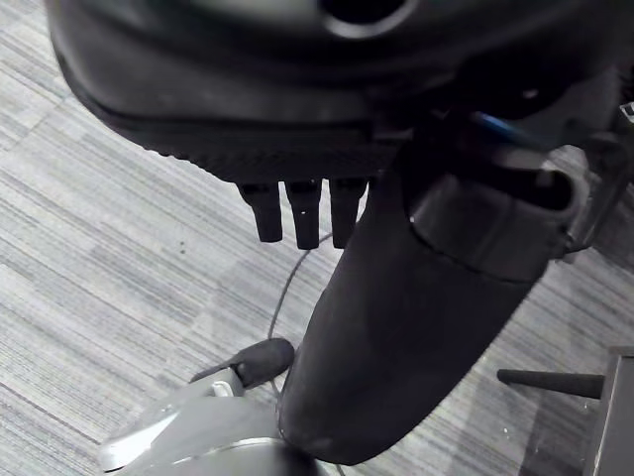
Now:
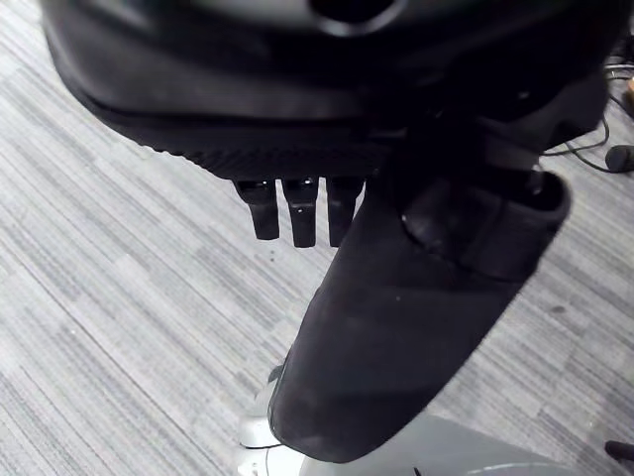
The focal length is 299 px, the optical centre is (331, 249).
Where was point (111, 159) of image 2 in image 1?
out of view
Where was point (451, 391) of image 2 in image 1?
hidden
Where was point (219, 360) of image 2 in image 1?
[134, 366]
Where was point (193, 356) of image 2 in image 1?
[103, 367]
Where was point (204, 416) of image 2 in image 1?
[125, 425]
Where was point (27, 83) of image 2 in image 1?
out of view
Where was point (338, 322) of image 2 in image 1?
on the gripper
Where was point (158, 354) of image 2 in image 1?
[60, 371]
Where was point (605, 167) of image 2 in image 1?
hidden
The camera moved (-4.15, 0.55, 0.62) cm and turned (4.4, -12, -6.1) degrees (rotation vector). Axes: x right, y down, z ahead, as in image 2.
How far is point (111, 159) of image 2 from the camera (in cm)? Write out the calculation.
In image 1: out of view, so can't triangulate
Depth ≈ 74.1 cm
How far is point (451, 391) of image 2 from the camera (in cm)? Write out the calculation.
In image 1: hidden, so can't triangulate
Depth ≈ 57.6 cm
